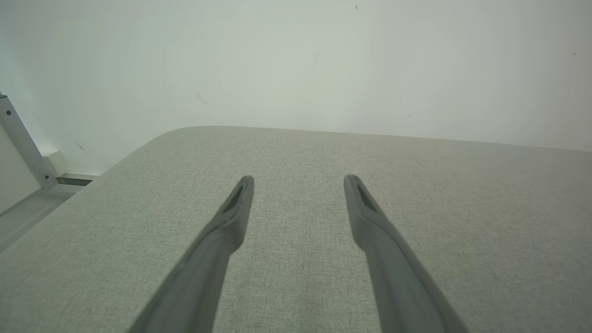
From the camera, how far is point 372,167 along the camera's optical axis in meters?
0.343

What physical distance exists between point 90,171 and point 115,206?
732mm

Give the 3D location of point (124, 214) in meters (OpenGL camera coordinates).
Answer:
(-0.202, -0.043, -0.253)

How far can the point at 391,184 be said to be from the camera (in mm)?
308

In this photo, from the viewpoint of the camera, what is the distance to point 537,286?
192 millimetres

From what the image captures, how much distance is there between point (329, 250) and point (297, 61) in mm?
523

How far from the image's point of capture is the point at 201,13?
532 millimetres

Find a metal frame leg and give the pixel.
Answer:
[23,143]

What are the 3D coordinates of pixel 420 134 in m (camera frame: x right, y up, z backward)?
(0.365, 0.126, -0.662)

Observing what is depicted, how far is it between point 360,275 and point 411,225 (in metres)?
0.092

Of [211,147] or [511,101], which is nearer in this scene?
[211,147]

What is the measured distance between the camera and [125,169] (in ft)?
1.128

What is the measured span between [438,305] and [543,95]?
86.8cm

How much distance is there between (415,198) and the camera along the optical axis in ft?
0.934

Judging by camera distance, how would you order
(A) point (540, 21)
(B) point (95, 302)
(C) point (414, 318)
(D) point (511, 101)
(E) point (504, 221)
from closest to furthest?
(C) point (414, 318) → (B) point (95, 302) → (E) point (504, 221) → (A) point (540, 21) → (D) point (511, 101)

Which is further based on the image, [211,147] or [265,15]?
[265,15]

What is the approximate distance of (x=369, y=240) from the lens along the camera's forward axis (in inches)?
3.08

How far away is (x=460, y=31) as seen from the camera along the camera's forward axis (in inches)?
20.43
